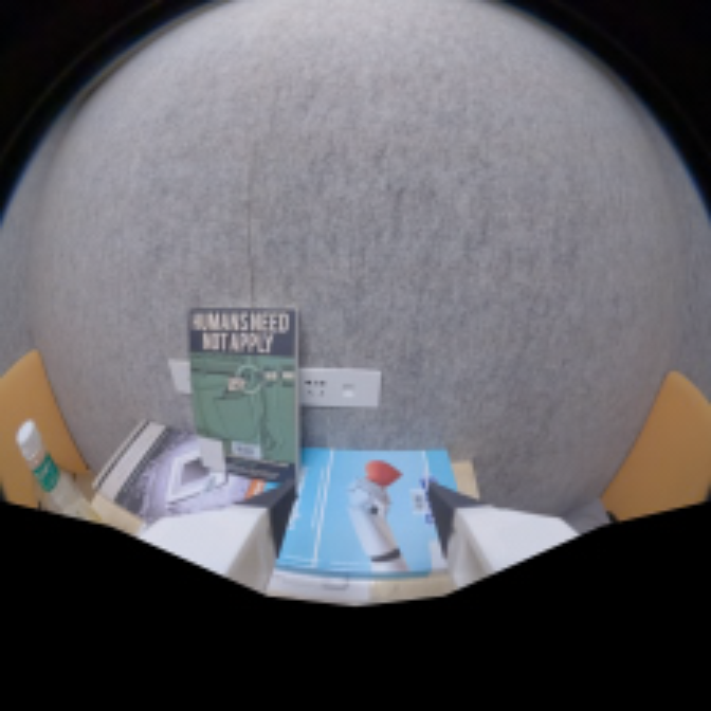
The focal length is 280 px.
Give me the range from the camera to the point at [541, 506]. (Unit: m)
around 0.443 meters
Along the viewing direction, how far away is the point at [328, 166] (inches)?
around 9.2 inches
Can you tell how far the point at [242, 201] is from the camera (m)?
around 0.250 meters
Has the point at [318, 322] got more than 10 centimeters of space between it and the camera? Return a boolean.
true
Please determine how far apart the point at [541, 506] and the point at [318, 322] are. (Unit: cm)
around 60.3 centimeters
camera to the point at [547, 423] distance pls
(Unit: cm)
around 34.8 centimeters
